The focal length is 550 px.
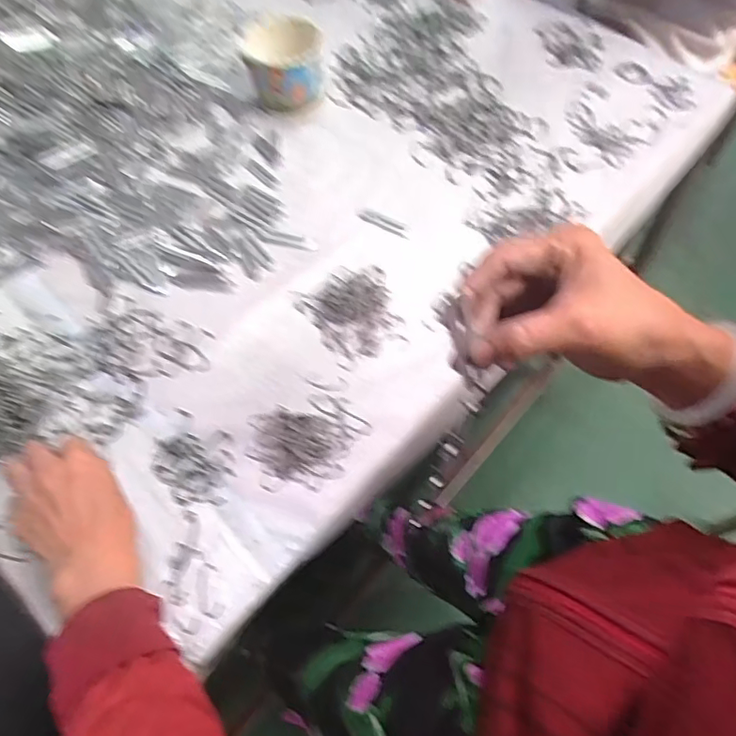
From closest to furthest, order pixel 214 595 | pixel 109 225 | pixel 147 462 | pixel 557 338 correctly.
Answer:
pixel 557 338 < pixel 214 595 < pixel 147 462 < pixel 109 225

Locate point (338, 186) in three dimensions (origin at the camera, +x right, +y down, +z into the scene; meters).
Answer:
(-0.033, -0.202, 0.613)

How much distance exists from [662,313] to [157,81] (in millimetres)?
673

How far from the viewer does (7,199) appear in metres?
0.61

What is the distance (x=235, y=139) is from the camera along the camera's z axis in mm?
657

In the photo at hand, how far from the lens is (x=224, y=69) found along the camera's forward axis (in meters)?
0.72

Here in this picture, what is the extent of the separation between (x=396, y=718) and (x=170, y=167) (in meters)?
0.62

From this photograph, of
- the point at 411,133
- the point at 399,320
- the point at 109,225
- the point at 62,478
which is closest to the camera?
the point at 62,478

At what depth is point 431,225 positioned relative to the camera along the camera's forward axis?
22.82 inches

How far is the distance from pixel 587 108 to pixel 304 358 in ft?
1.55

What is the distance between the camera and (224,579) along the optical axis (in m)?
0.42

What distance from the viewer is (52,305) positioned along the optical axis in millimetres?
548

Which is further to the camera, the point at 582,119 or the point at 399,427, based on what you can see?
the point at 582,119

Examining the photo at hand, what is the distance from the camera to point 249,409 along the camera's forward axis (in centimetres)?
48.4

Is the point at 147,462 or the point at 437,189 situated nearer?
the point at 147,462

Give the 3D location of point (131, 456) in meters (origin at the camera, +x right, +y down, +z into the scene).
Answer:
(-0.202, 0.075, 0.469)

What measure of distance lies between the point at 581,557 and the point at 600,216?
0.38 meters

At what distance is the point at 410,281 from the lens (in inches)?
21.57

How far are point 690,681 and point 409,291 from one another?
38.7 cm

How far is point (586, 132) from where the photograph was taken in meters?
0.65

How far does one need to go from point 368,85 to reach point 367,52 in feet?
0.21

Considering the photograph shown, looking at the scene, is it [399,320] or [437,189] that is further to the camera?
[437,189]

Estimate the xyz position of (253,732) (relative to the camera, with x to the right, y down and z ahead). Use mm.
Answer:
(-201, 640, 963)
